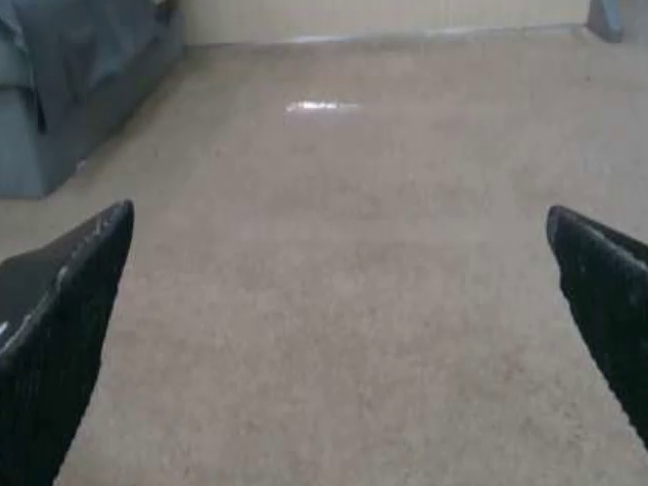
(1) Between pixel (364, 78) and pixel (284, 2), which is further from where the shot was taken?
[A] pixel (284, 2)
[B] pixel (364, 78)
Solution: A
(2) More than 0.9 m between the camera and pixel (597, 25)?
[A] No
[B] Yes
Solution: B
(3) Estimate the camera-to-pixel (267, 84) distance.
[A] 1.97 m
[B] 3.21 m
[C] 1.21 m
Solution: C
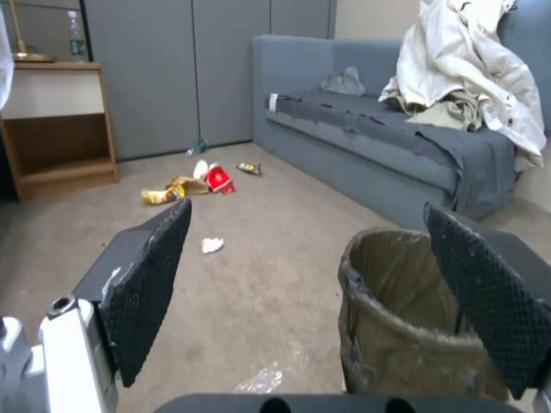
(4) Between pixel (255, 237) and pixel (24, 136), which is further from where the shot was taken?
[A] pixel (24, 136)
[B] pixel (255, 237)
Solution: A
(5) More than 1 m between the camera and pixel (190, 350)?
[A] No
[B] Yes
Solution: A
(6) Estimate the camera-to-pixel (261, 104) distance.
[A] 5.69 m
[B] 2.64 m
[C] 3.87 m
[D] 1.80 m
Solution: D
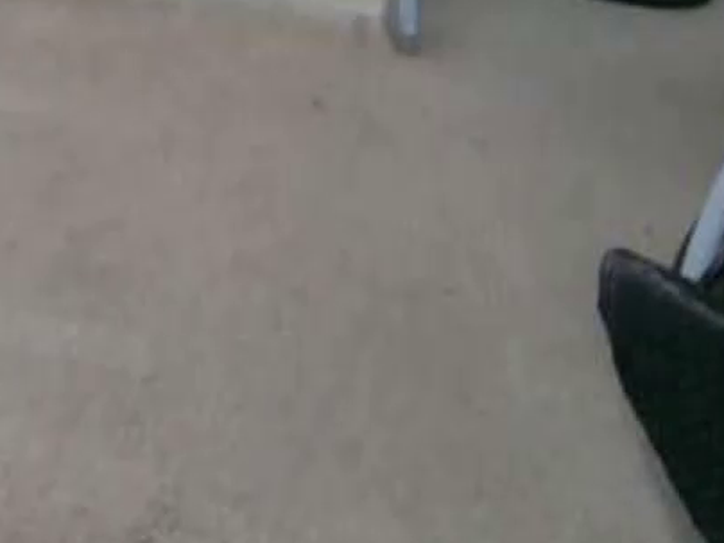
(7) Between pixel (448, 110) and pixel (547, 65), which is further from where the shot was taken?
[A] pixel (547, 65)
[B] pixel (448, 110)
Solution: A
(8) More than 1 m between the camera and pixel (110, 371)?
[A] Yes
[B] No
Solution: B
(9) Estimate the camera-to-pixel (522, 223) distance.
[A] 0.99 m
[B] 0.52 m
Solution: A
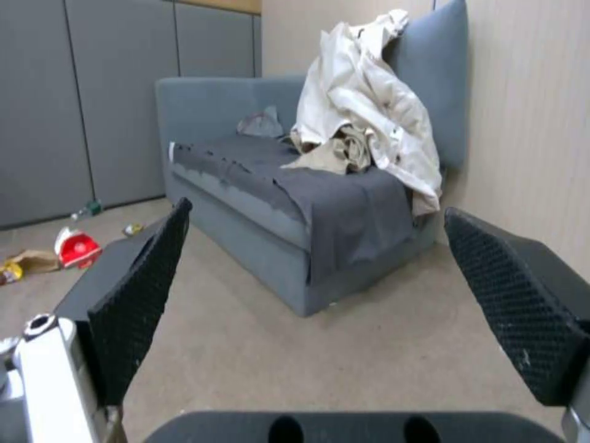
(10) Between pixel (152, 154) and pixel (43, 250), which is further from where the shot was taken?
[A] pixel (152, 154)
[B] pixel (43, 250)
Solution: A
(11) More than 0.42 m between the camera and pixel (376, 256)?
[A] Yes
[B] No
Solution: A
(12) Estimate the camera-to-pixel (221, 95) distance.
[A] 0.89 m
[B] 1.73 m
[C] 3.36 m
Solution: B
